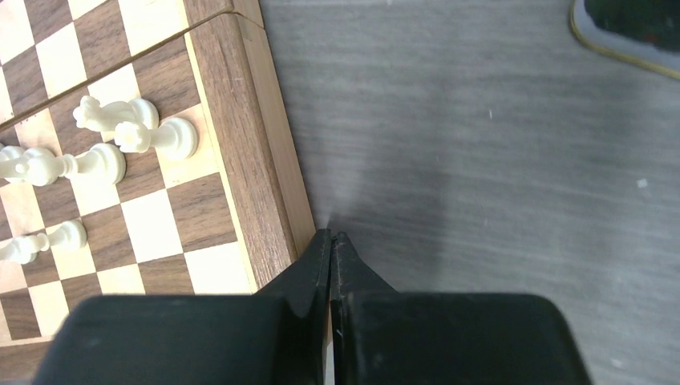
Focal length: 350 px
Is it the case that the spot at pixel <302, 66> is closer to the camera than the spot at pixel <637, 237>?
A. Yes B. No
B
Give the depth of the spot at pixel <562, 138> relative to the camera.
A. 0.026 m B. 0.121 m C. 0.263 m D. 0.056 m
B
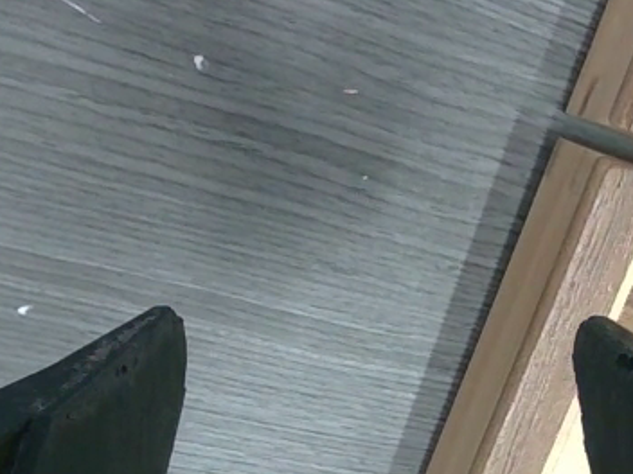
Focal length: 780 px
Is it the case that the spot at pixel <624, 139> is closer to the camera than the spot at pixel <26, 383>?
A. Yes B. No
B
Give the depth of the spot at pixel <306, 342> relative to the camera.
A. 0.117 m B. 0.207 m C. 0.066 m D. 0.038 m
B
